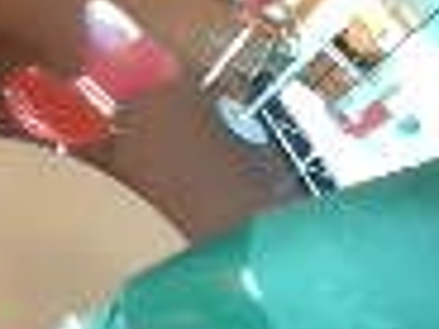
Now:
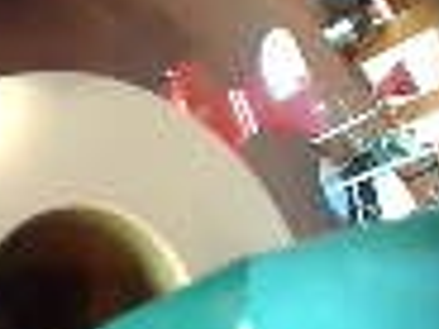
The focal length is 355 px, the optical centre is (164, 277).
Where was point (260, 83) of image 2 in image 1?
[98, 58]
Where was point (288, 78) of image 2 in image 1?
[119, 42]
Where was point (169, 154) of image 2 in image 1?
out of view
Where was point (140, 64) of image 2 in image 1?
out of view
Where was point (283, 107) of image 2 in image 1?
[127, 71]
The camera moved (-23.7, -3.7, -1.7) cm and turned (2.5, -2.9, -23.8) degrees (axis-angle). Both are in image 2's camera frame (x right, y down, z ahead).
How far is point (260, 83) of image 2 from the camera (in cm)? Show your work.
In image 1: (98, 58)
Lens distortion: too large to triangulate
Depth by eye ≈ 136.5 cm
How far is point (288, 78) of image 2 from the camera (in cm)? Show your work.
In image 1: (119, 42)
Lens distortion: too large to triangulate
Depth by eye ≈ 124.6 cm
